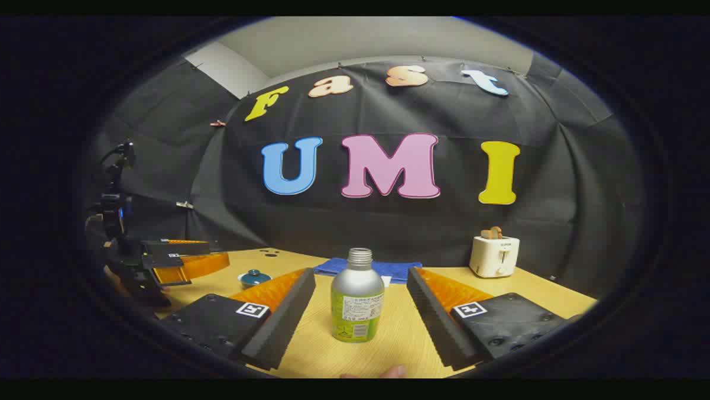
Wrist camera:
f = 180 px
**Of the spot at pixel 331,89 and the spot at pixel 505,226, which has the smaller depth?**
the spot at pixel 505,226

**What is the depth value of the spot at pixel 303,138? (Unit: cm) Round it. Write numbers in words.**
seventy-three centimetres

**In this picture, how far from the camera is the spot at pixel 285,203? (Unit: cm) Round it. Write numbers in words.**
seventy-seven centimetres

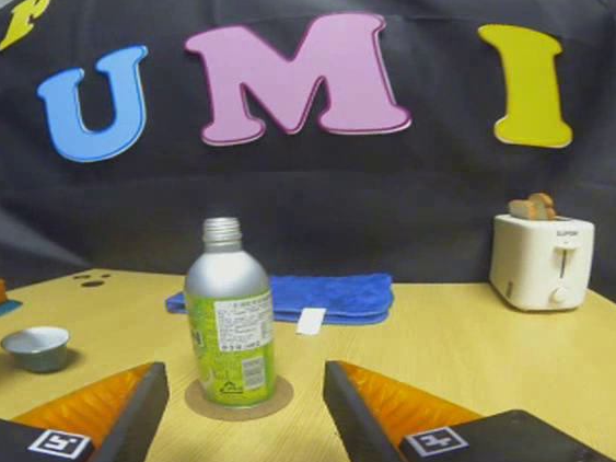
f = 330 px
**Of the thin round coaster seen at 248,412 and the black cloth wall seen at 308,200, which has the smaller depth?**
the thin round coaster

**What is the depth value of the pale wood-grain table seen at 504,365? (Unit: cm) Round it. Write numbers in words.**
twenty-eight centimetres

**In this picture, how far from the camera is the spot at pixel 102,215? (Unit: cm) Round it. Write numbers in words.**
sixty-seven centimetres

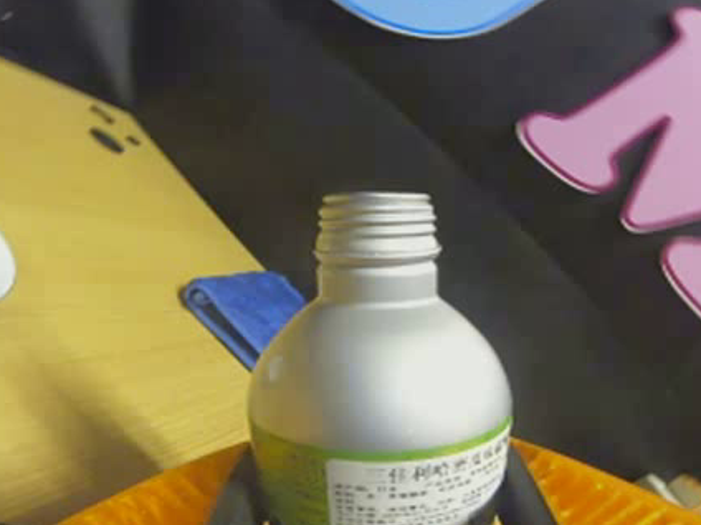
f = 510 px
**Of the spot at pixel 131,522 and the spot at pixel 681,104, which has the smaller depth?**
the spot at pixel 131,522

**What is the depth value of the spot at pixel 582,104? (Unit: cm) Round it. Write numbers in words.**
forty-five centimetres

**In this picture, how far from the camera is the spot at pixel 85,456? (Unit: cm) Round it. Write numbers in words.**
eighteen centimetres

